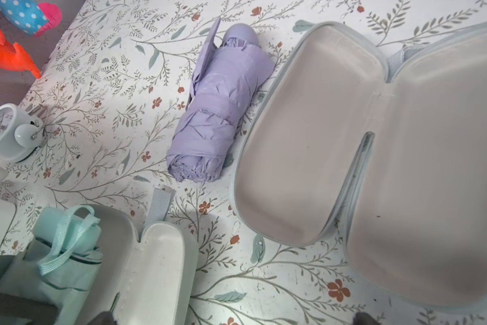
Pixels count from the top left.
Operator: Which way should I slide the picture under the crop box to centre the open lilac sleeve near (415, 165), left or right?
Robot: left
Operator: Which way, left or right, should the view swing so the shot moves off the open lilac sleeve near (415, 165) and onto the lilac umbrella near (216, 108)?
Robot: left
